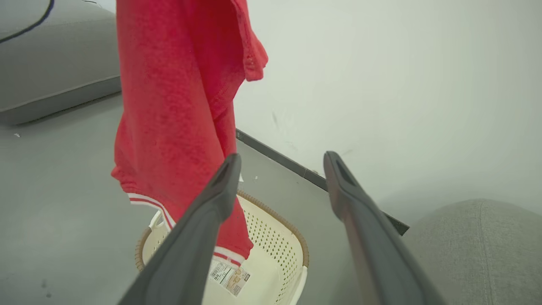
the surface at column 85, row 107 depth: 34 inches
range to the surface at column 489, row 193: 16 inches
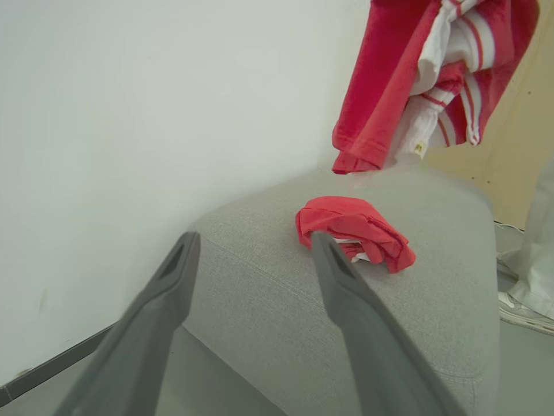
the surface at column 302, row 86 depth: 34 inches
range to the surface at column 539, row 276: 33 inches
